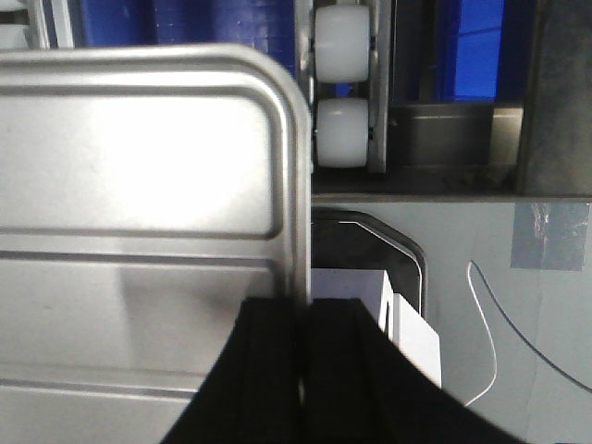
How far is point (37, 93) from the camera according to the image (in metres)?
0.10

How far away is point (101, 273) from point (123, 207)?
0.063ft

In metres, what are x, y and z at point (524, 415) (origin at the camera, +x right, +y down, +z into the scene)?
(0.482, 0.439, 0.971)

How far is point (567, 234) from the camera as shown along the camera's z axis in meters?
0.88

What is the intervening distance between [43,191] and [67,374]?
0.06 metres

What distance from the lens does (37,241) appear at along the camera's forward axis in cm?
11.3

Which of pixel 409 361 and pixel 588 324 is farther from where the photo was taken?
pixel 588 324

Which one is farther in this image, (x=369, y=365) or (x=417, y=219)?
(x=417, y=219)

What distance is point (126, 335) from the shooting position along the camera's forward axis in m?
0.11

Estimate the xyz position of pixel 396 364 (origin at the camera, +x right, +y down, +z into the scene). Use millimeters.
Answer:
(18, 28, 82)

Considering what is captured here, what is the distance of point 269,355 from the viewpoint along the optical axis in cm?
8.5

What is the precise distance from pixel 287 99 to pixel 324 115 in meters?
0.10

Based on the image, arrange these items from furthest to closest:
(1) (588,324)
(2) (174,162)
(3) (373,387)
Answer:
(1) (588,324)
(2) (174,162)
(3) (373,387)

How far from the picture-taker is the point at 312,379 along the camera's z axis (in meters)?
0.08

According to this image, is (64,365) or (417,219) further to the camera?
(417,219)

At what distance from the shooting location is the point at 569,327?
904 mm

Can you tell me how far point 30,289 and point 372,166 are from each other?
153 mm

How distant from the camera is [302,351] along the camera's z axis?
9.2 cm

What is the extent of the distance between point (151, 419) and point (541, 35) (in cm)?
20.5

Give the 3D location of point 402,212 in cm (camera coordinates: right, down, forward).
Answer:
(21.2, 0.9, 90.6)

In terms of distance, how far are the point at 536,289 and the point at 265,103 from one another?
0.95m

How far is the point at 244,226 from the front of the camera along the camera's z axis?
100 mm

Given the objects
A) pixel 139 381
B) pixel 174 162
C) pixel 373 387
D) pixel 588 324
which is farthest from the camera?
pixel 588 324
